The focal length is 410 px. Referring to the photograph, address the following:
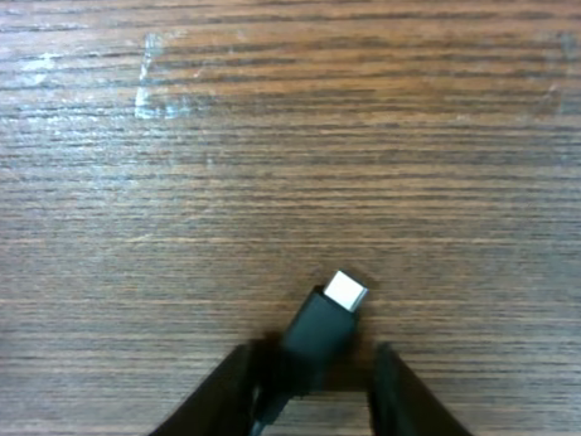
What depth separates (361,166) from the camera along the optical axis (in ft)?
0.291

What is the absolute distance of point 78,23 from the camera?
8.9cm

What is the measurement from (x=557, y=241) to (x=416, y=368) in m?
0.043

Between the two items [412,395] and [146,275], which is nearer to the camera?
[412,395]

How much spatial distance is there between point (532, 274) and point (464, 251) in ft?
0.054

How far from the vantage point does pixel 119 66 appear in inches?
3.53

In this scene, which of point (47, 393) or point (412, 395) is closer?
point (412, 395)

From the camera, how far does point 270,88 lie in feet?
0.287

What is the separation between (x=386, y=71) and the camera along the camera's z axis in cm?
8.5

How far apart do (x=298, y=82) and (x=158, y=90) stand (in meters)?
0.030

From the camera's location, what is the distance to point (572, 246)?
0.285ft

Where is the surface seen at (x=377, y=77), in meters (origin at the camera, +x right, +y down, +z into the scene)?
(0.019, -0.030, 0.085)

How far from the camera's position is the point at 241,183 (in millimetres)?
91

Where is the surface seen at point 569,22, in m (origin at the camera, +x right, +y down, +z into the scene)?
(0.058, -0.041, 0.080)

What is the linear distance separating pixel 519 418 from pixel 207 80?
0.107 meters

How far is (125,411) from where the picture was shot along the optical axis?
103 mm

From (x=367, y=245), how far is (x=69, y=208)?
68 millimetres

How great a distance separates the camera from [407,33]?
8.3cm

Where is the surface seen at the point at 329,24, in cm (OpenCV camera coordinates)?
(0.8, -4.0, 8.4)

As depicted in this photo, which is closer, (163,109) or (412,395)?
(412,395)

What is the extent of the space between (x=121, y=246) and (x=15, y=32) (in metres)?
0.051
